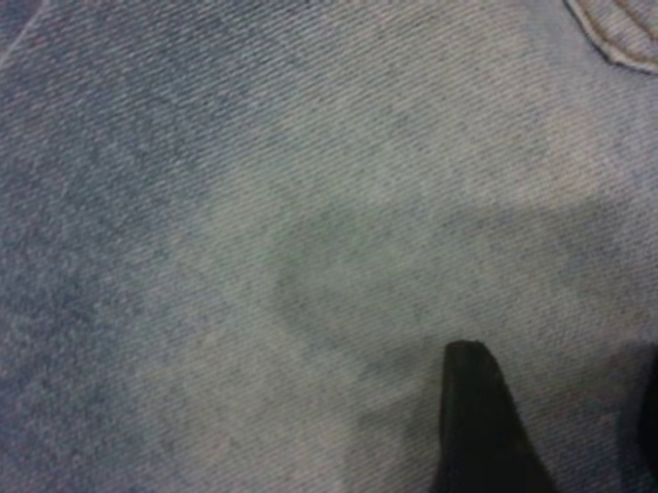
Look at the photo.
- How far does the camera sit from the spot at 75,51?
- 5.0 inches
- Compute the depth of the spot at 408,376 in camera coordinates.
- 5.1 inches
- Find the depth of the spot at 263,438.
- 5.0 inches
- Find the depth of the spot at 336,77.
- 5.1 inches
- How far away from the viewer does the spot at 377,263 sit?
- 5.1 inches
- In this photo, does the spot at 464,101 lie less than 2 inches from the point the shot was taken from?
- nope
